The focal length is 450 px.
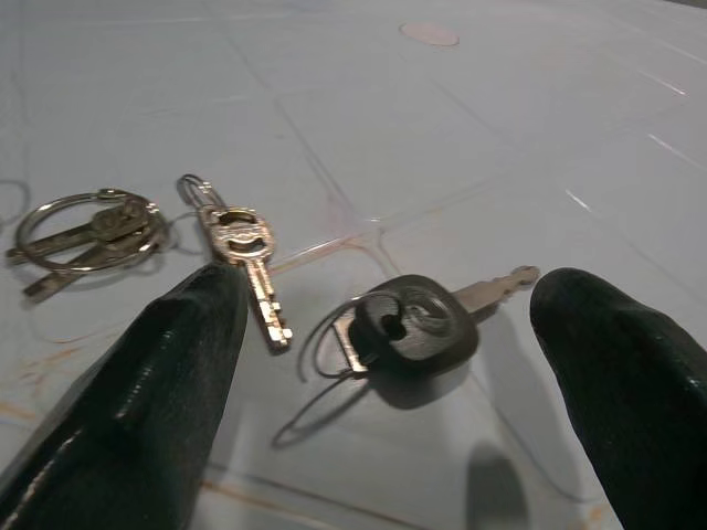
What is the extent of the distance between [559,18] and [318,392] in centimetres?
49.8

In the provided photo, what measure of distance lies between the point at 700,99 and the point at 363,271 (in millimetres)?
340

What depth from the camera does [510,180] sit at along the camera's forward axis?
20.0cm

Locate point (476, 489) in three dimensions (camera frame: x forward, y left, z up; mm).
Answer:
(100, -28, -52)

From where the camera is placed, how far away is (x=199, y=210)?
0.149 m

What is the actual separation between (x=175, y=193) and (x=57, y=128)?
0.064 m

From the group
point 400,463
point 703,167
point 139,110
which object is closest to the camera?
point 400,463

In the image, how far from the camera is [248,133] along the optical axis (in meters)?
0.194

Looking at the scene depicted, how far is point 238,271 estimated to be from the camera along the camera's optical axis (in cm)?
10.1

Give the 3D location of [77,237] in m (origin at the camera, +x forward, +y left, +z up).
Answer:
(0.132, 0.081, 0.007)

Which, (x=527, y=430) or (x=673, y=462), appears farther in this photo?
(x=527, y=430)

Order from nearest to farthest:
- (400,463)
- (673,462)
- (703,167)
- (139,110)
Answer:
(673,462) → (400,463) → (139,110) → (703,167)

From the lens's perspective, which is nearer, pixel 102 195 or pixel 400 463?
pixel 400 463

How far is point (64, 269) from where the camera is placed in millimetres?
124

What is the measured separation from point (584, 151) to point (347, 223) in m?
0.152

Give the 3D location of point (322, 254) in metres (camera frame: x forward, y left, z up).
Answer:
(0.144, 0.010, 0.002)

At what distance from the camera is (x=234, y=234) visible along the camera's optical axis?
142 millimetres

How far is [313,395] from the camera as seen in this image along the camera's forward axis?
0.109 metres

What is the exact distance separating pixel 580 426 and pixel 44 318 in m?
0.127

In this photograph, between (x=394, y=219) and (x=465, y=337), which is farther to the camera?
(x=394, y=219)

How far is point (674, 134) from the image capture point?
27.4cm

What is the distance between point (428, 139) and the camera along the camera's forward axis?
0.705 feet

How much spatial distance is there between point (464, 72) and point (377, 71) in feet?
0.208
